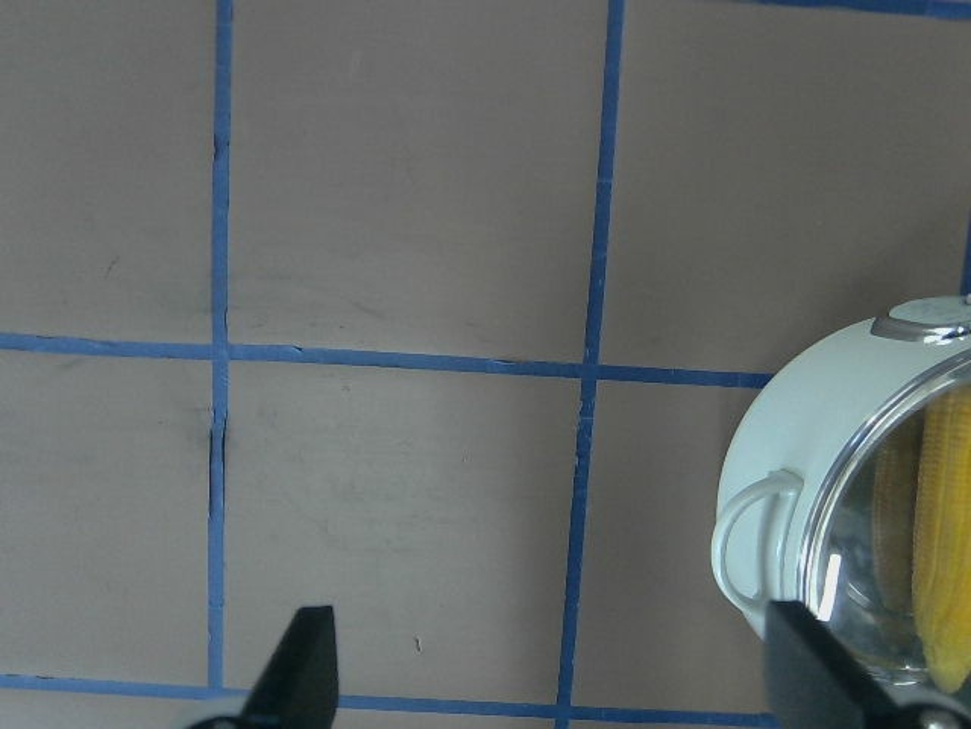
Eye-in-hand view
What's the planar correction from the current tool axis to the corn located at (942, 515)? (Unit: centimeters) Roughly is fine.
Right: 24cm and down: 5cm

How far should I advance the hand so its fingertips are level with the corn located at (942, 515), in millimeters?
Approx. 232mm

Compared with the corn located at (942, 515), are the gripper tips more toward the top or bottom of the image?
Bottom

